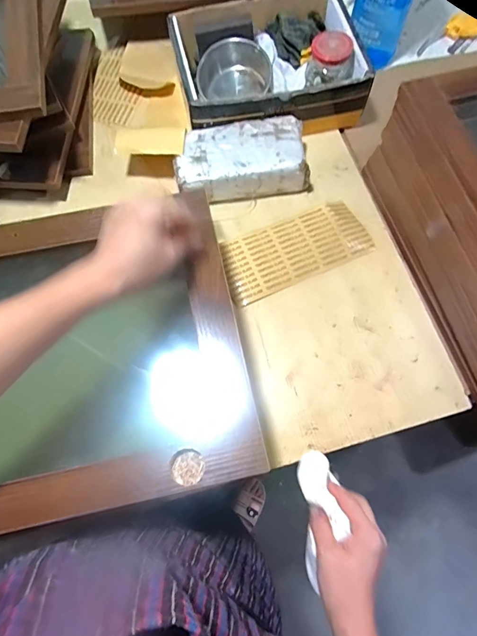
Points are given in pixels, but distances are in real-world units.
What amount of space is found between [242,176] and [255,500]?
1032 millimetres

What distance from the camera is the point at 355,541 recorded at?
34.8 centimetres

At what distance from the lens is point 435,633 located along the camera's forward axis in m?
1.146

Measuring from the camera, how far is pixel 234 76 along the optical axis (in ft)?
2.264

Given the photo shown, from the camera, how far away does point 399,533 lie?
1.269m

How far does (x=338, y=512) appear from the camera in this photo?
37.7 centimetres

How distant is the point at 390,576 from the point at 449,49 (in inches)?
61.04

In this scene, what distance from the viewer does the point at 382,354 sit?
535mm

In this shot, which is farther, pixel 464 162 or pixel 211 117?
pixel 211 117

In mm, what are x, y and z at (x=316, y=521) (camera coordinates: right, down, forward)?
(84, 219, 379)

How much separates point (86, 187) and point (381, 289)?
52.0 cm

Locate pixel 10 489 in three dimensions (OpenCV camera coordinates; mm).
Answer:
(-219, 166, 345)

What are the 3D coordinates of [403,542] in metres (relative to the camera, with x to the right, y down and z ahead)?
(0.595, 0.811, 1.259)

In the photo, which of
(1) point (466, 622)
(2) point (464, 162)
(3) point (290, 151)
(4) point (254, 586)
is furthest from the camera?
(1) point (466, 622)

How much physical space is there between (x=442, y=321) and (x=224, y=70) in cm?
57.4

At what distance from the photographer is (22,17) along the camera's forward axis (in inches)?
22.85

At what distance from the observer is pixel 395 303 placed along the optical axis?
0.567m

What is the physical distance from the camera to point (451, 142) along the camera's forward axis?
0.491 meters

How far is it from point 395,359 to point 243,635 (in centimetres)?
40.2

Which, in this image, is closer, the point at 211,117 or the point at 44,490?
the point at 44,490

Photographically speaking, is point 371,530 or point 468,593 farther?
point 468,593

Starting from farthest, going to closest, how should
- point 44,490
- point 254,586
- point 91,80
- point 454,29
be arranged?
point 454,29 → point 91,80 → point 254,586 → point 44,490

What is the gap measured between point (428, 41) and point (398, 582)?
1573 mm
